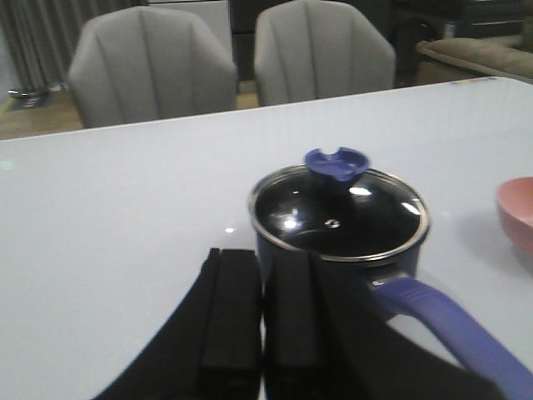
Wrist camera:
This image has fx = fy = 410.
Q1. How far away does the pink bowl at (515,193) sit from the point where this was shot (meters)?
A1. Roughly 0.49 meters from the viewpoint.

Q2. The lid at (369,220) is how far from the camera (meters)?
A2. 0.36 meters.

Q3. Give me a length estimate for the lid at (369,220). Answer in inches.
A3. I'd guess 6 inches.

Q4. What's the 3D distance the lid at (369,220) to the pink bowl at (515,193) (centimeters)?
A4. It comes to 25 centimeters.

